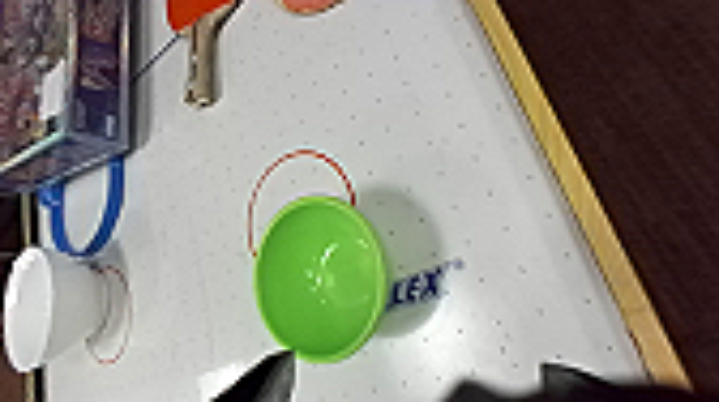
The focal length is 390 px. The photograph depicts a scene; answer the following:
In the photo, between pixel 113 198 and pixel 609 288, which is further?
pixel 113 198

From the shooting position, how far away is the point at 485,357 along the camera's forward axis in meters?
0.24

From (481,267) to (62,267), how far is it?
1.604 ft

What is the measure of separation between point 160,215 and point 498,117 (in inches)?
15.56

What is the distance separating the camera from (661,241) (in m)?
0.79

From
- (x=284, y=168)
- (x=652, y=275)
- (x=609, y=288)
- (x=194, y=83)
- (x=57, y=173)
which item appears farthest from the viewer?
(x=652, y=275)

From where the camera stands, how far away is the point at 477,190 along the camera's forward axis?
9.98 inches

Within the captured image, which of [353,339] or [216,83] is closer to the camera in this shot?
[353,339]

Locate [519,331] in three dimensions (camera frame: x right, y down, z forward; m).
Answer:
(0.096, 0.078, 0.231)

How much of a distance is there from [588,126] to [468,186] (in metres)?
0.78

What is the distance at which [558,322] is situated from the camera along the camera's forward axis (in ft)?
0.72

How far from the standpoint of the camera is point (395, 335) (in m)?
0.28

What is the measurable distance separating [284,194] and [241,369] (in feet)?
0.56

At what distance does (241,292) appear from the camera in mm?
369

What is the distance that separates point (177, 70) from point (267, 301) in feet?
1.11

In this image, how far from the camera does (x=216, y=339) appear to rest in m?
0.38

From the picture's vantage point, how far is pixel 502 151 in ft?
0.81

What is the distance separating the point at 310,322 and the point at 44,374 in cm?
55.5

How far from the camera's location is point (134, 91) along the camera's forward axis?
52.7cm

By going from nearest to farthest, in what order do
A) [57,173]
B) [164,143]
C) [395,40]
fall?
[395,40], [164,143], [57,173]

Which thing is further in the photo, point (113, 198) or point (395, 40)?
point (113, 198)

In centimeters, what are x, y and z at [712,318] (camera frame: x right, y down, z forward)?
(67.3, 22.5, 73.3)

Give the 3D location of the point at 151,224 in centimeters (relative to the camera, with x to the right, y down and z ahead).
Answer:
(-25.1, 2.9, 47.0)
